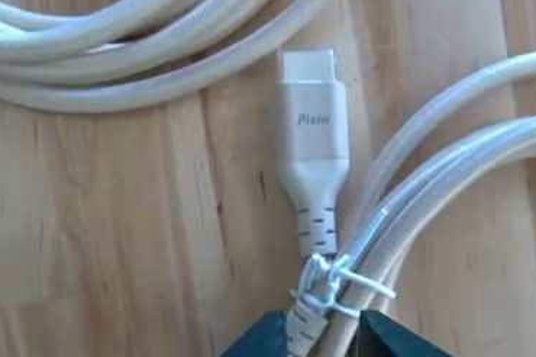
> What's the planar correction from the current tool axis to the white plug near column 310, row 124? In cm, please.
left 0.4, up 4.3
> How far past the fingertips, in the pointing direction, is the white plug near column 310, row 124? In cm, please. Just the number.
3.3
